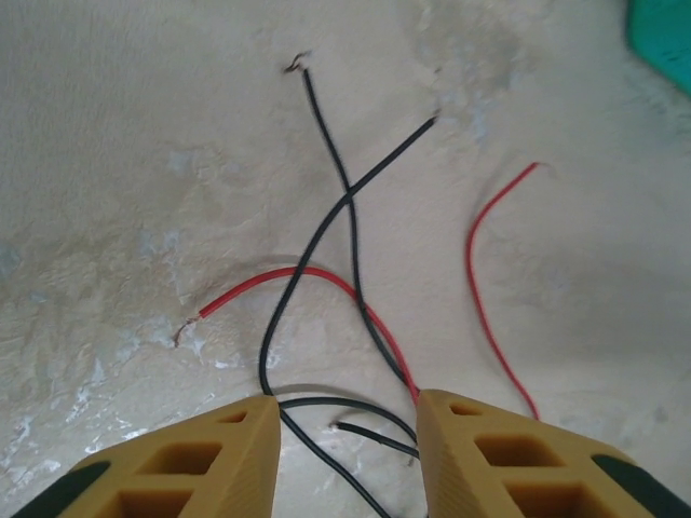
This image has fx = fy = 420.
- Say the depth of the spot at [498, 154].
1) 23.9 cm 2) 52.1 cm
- 1
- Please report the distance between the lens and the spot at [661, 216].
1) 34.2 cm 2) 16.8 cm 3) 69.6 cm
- 1
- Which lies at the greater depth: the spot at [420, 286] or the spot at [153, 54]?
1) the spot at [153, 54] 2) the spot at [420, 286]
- 2
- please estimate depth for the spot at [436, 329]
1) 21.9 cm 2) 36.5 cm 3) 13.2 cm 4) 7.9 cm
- 1
